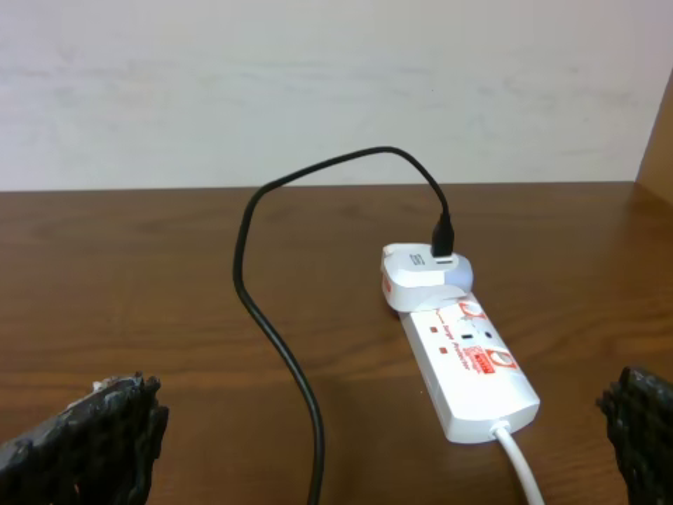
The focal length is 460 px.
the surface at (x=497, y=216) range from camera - 55.8 cm
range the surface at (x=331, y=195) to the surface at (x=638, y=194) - 45.0 cm
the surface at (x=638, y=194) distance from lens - 63.1 cm
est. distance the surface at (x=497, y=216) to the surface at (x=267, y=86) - 32.6 cm
